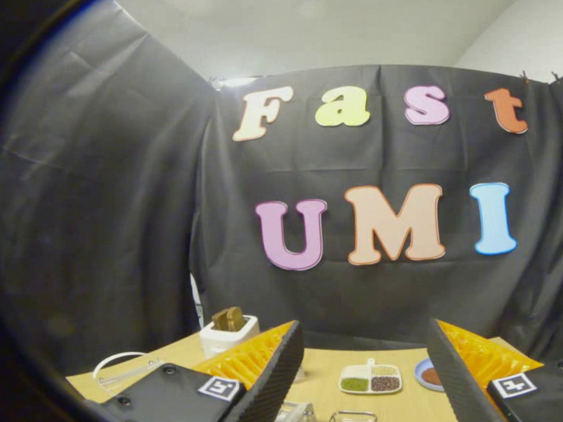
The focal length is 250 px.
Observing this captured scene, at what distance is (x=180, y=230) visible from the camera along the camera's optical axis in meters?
1.177

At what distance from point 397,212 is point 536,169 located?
0.672m

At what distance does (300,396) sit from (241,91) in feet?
5.169

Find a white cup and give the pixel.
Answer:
(227, 334)

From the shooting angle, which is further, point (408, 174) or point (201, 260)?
point (201, 260)

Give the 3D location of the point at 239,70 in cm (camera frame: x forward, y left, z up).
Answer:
(209.2, 53.9, 150.9)

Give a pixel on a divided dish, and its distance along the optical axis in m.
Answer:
(371,380), 0.494 m

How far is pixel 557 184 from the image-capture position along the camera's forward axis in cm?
55.9

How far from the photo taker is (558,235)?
532 mm

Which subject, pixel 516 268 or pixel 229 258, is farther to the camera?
pixel 229 258

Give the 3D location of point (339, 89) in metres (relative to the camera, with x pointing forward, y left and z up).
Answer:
(1.074, -0.224, 0.666)

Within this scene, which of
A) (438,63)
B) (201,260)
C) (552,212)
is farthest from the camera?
(438,63)

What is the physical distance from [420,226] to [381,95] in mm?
706

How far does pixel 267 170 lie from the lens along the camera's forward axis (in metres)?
1.116

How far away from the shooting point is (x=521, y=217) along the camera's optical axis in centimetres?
64.2

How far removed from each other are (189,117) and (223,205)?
2.001 ft

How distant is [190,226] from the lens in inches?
48.39

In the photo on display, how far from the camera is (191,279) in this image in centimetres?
118.7

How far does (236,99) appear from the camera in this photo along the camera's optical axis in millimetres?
1320
